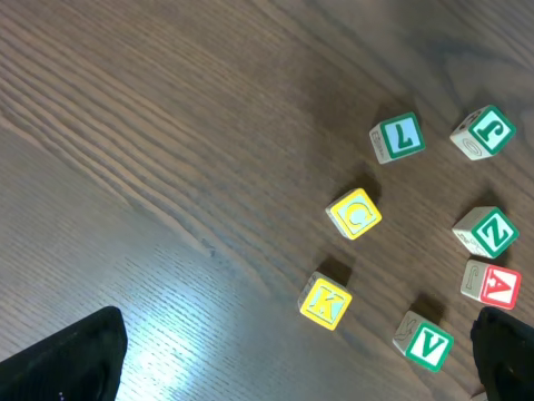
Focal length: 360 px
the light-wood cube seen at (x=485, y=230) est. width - 0.04 m
